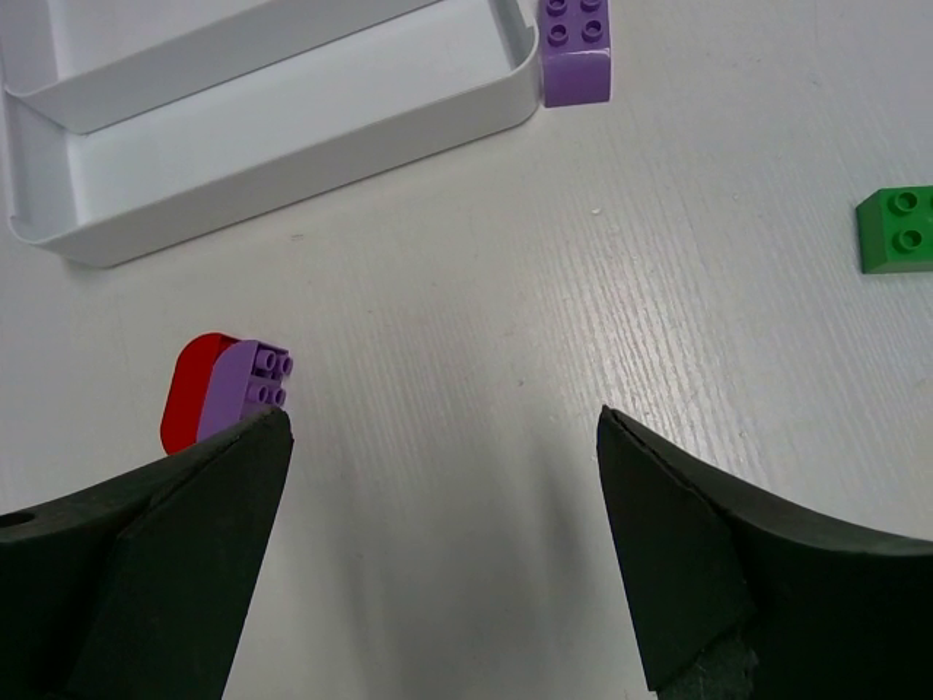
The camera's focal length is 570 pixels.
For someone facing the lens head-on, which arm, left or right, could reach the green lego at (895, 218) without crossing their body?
left
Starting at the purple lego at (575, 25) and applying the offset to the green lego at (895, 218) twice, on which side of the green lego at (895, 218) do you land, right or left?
right
